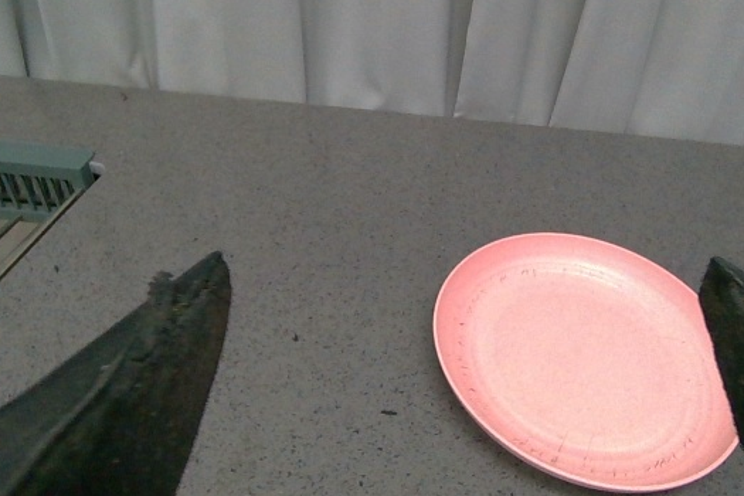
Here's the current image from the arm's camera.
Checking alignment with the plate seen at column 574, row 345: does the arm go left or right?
Relative to my fingers, the plate seen at column 574, row 345 is on my right.
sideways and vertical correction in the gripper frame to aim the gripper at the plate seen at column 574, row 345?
In the end effector's frame, pointing the fingers straight at the plate seen at column 574, row 345 calls for a shift of 120 mm to the right and 273 mm down.
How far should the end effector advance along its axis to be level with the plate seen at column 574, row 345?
Along the gripper's pointing direction, the plate seen at column 574, row 345 lies ahead of the fingertips by 235 mm.
